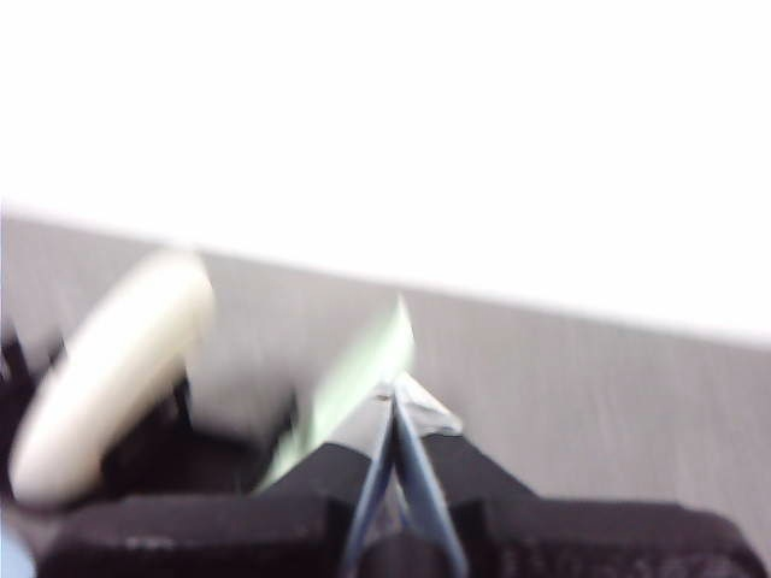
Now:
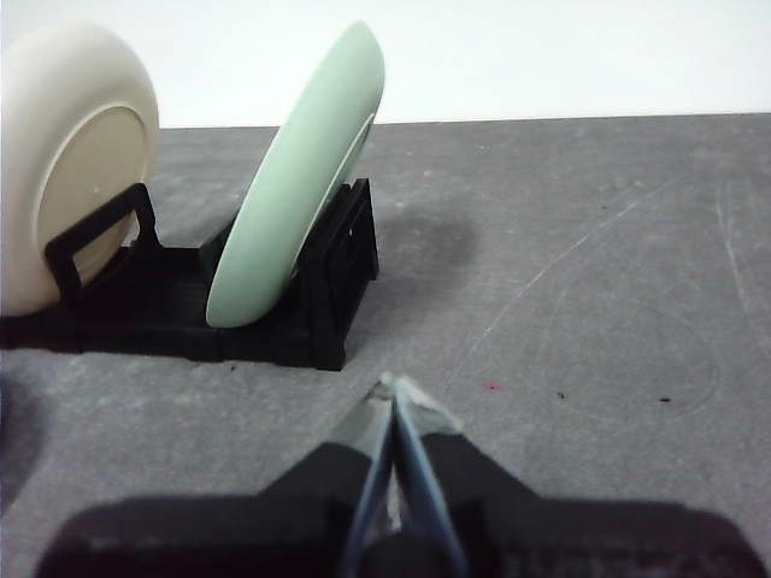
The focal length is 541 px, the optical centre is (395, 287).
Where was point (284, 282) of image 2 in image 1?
hidden
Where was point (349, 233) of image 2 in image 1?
hidden
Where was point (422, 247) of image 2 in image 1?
hidden
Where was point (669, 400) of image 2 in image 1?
out of view
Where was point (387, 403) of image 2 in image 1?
on the gripper
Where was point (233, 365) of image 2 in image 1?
hidden
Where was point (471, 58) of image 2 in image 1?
[490, 231]
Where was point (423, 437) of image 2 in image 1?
on the gripper
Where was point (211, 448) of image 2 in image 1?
out of view
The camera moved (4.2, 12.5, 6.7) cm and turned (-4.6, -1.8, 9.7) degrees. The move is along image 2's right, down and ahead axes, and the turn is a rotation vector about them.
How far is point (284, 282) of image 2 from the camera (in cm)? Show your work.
Match in image 1: hidden, so can't triangulate
Estimated depth: about 29.2 cm
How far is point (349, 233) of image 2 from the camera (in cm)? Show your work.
Match in image 1: hidden, so can't triangulate
Estimated depth: about 34.0 cm
